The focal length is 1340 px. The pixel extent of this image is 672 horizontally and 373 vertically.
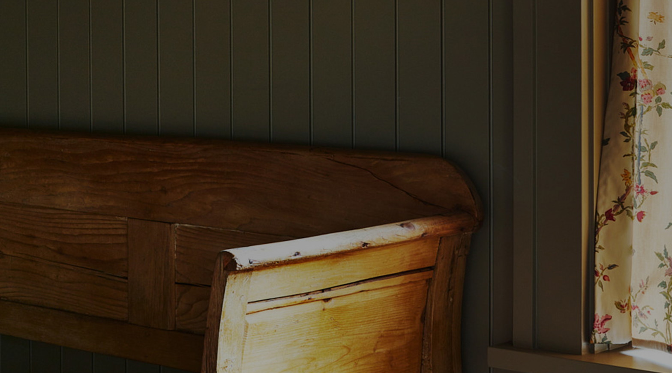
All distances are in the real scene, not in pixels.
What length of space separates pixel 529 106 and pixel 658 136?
0.20 m

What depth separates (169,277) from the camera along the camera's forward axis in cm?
248

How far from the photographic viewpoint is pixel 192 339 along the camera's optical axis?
2455 millimetres

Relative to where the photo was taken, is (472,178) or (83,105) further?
(83,105)

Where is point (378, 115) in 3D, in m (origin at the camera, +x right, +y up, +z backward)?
(0.07, 0.12, -2.36)

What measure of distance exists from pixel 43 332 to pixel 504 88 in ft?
3.52

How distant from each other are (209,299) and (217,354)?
1.52ft

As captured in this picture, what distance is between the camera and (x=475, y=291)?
2287 mm

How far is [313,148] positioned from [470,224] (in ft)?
1.05

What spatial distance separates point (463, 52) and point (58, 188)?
2.90 ft

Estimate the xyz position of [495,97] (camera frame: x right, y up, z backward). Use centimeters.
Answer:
(26, 15, -224)

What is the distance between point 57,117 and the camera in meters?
2.79

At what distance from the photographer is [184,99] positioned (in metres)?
2.60

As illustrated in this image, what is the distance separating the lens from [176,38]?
2.60 meters

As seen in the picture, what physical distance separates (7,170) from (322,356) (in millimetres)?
1025

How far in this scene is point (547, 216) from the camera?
220 centimetres

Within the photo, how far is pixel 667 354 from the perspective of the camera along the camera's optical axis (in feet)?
7.31

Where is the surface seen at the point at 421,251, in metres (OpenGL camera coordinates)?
(0.13, -0.10, -2.15)

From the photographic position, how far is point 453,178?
2.22 metres

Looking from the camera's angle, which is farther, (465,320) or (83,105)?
(83,105)

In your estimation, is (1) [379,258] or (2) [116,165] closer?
(1) [379,258]
